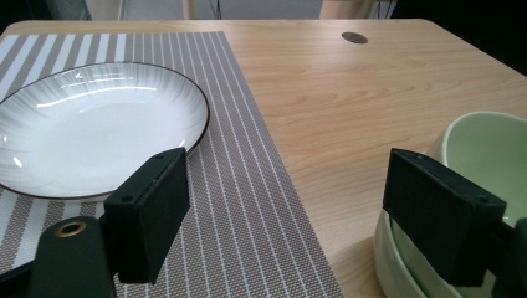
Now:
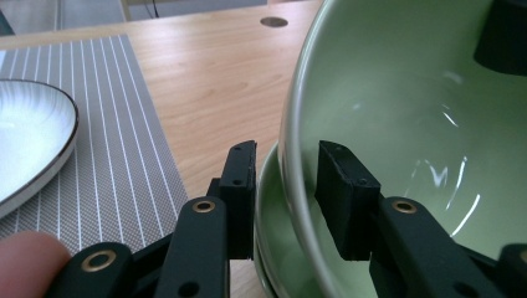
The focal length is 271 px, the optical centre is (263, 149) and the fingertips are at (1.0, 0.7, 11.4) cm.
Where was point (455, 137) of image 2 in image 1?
out of view
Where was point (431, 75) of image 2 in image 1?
out of view
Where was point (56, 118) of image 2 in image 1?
[182, 101]
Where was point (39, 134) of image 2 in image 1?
[168, 114]
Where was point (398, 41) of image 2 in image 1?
out of view
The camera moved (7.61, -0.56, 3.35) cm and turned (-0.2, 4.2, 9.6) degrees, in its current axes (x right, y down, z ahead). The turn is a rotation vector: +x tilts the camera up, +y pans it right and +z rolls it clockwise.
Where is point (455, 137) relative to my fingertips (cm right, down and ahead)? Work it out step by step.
Same point in image 1: out of view, so can't triangulate
Depth by eye ≈ 14.7 cm
Right of the camera = (x - centre x) · depth / focal length = (455 - 263) · 14.7 / 271 = 10.4 cm
Down from the camera = (y - centre y) · depth / focal length = (137 - 149) · 14.7 / 271 = -0.7 cm
From the fingertips = (right, down, depth) - fingertips = (10.4, -0.7, 14.7) - (1.0, 0.7, 11.4) = (9.4, -1.4, 3.3) cm
Between the fingers? no
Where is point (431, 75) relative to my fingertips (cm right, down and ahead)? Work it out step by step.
Same point in image 1: out of view, so can't triangulate
Depth by eye ≈ 13.7 cm
Right of the camera = (x - centre x) · depth / focal length = (431 - 263) · 13.7 / 271 = 8.5 cm
Down from the camera = (y - centre y) · depth / focal length = (75 - 149) · 13.7 / 271 = -3.7 cm
From the fingertips = (right, down, depth) - fingertips = (8.5, -3.7, 13.7) - (1.0, 0.7, 11.4) = (7.5, -4.4, 2.3) cm
Between the fingers? no
